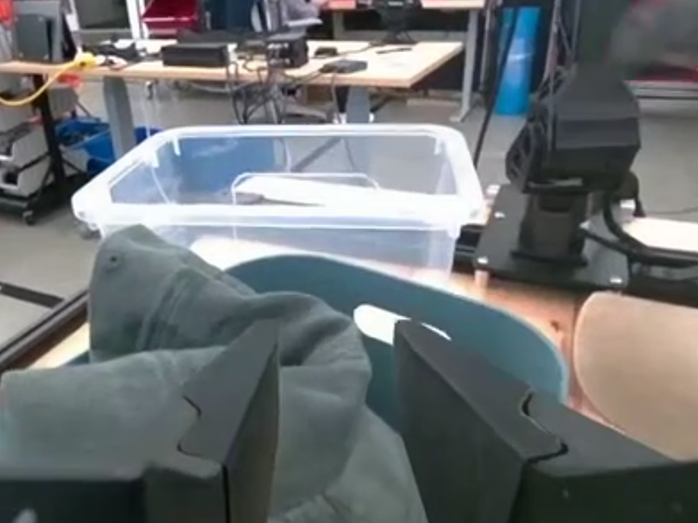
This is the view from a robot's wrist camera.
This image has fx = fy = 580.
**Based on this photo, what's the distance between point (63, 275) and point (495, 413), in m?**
2.47 m

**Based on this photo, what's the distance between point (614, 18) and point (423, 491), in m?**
0.45 m

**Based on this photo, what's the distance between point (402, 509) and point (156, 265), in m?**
0.14 m

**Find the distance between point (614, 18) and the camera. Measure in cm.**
44 cm

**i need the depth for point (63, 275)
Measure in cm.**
224 cm

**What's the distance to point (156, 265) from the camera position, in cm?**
24 cm

